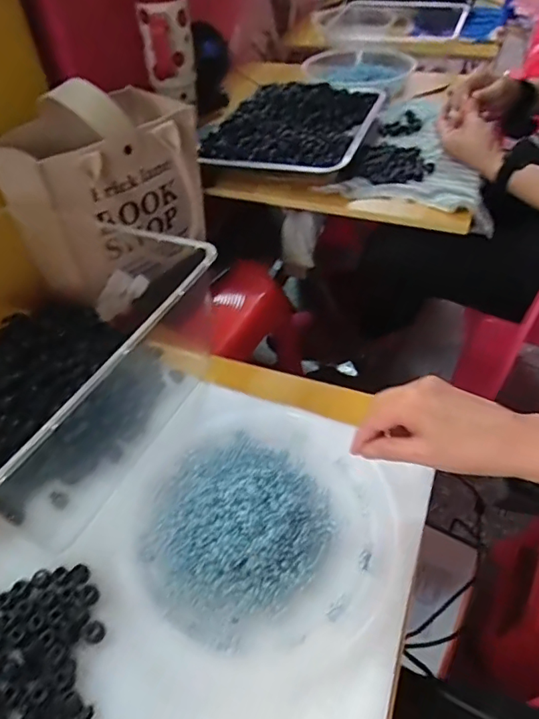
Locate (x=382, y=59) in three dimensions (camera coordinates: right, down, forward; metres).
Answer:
(0.253, -0.670, 1.115)

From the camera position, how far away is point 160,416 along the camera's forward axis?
548mm

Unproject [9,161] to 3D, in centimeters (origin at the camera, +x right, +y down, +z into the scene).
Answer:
(-32.9, -25.0, 63.1)

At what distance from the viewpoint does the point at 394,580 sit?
1.393ft

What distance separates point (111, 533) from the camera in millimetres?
461

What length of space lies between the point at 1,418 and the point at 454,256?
70.3 centimetres

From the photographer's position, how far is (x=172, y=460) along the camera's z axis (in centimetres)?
51.0

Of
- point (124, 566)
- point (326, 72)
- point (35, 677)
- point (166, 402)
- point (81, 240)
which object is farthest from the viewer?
point (326, 72)

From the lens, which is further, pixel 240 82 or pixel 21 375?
pixel 240 82

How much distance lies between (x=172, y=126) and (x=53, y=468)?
18.50 inches

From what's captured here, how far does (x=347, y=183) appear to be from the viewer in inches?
31.05

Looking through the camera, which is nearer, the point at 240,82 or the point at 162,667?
the point at 162,667

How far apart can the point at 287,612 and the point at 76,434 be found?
272mm

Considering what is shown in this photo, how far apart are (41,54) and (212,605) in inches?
31.07

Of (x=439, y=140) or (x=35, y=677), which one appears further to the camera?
(x=439, y=140)

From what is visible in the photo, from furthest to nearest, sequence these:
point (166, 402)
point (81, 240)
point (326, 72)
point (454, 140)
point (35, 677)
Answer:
1. point (326, 72)
2. point (454, 140)
3. point (81, 240)
4. point (166, 402)
5. point (35, 677)

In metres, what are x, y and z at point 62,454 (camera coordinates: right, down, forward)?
(-0.215, 0.099, 0.519)

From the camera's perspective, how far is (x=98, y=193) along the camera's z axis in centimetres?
65.9

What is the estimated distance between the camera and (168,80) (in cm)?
92.1

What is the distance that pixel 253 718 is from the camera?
0.368 m

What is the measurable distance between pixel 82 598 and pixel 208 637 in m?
0.115

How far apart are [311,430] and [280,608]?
17.8 centimetres

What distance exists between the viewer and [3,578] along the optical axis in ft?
1.442
